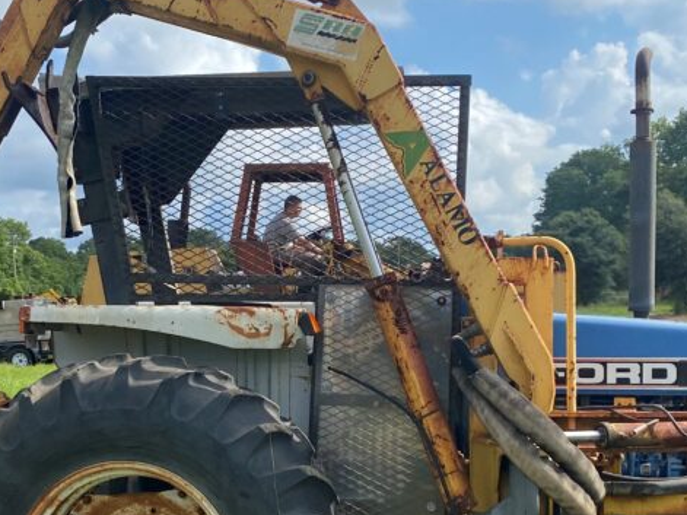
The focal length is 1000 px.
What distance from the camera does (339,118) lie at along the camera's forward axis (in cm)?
397

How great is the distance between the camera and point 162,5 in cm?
383

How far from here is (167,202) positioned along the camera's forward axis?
4.15m

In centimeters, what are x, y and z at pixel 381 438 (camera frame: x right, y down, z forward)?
(14, 69, 377)

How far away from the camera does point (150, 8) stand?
385 centimetres

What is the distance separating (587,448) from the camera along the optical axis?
367 cm

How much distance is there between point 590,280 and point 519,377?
42.4 metres

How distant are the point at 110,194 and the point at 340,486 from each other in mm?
1495

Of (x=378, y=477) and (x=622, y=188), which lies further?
(x=622, y=188)

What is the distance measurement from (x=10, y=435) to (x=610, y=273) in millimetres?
45261

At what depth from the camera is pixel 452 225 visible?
3.66 metres

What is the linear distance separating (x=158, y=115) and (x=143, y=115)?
0.06 meters

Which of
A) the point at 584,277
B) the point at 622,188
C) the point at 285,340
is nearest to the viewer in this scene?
the point at 285,340

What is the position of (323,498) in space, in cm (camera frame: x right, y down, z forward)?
(-7, 78, 318)

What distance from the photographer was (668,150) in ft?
243

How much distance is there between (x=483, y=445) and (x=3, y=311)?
2.03 metres

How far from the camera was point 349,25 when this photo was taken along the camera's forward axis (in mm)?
3719

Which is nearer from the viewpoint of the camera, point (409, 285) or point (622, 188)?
point (409, 285)

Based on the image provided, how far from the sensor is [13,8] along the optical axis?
396 centimetres

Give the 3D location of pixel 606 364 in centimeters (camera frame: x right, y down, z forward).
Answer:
(106, 44, 410)

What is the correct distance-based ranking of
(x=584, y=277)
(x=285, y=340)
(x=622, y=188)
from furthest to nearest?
1. (x=622, y=188)
2. (x=584, y=277)
3. (x=285, y=340)

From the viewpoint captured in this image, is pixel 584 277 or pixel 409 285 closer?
pixel 409 285

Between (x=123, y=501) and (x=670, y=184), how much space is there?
6768cm
